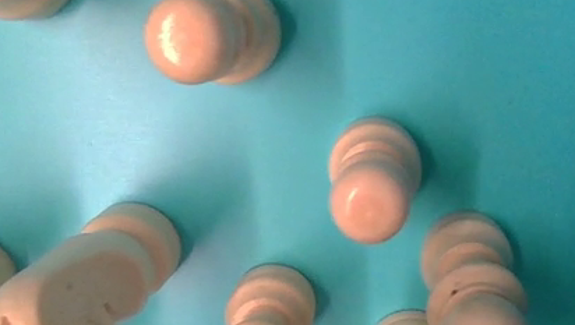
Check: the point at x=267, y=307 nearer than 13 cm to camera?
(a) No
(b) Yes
b
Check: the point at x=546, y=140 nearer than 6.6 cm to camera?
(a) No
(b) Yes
a
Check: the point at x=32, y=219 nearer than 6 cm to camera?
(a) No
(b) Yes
a
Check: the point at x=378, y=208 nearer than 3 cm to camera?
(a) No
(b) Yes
a
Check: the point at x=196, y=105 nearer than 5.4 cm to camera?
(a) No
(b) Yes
a
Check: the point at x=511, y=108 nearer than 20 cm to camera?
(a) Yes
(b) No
a
